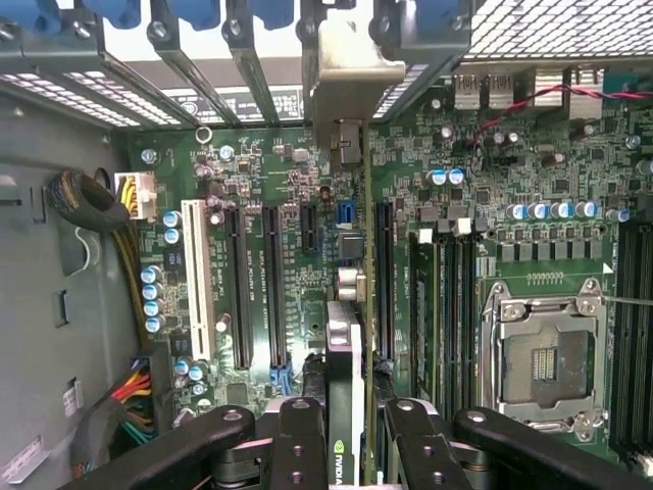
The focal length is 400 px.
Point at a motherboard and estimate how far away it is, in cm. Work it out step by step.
Location: (500, 222)
Opposite edges: (138, 225), (617, 281)
Size in the image = √((617 - 138)² + (281 - 225)²) = 482 px
Actual size ≈ 27.8 cm
Depth = focal length × actual size / size in the image = 400 × 27.8 / 482 = 23.1 cm
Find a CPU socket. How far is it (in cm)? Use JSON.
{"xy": [543, 344], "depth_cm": 23.5}
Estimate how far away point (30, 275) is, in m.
0.148
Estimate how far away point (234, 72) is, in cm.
13.3
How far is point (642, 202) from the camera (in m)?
0.223
